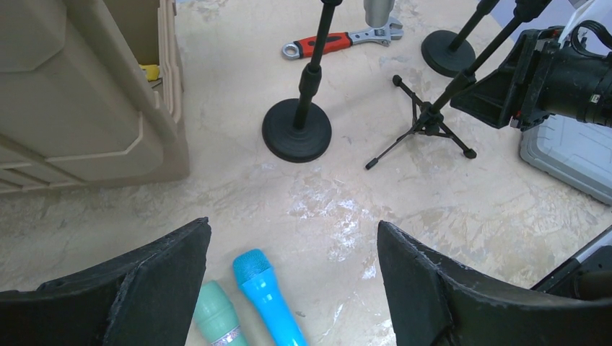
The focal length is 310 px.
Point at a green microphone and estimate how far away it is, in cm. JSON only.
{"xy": [215, 317], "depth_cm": 34.3}
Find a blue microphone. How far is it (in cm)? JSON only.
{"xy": [253, 270], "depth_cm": 36.4}
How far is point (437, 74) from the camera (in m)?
0.593
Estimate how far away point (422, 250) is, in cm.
10.6
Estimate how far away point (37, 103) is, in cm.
13.1
